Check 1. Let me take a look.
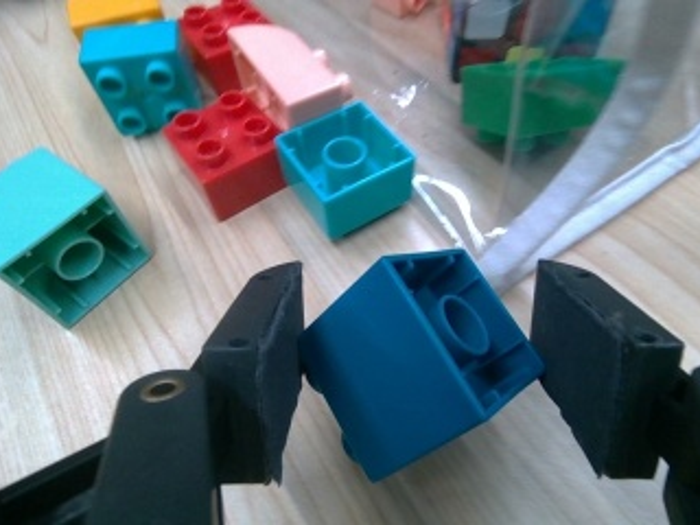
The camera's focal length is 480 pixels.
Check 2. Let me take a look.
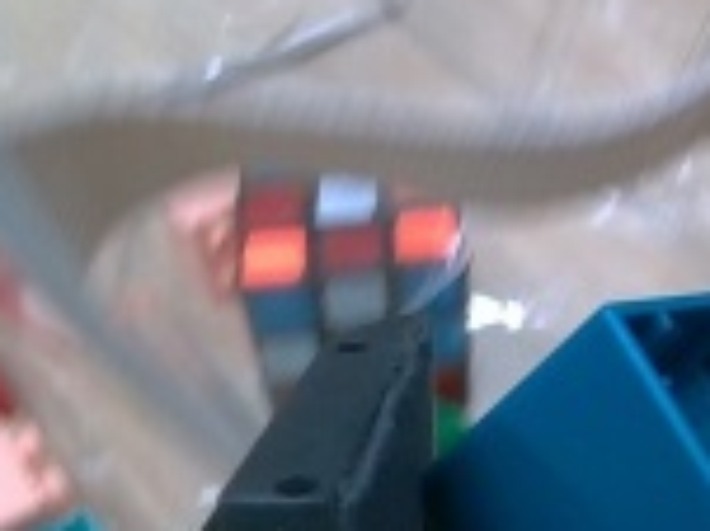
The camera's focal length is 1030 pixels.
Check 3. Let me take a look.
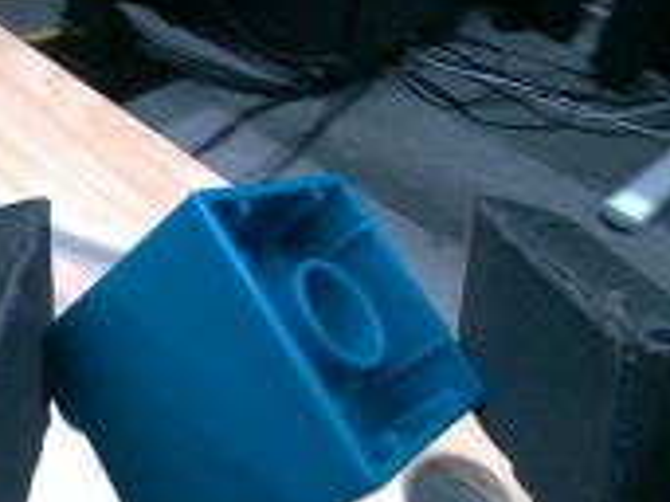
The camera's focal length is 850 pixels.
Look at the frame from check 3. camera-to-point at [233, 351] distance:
7.2 centimetres
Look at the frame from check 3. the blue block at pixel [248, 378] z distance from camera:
7.2 centimetres
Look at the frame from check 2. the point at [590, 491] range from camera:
7.1 centimetres
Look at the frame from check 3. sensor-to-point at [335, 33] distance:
168.1 centimetres
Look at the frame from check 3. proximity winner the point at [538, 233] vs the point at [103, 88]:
The point at [538, 233]
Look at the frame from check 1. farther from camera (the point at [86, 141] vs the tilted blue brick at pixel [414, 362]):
The point at [86, 141]
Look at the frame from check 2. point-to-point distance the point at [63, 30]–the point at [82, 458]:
22.3 centimetres
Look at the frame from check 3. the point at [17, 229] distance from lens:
8.6 centimetres
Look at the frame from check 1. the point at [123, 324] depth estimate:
14.1 centimetres
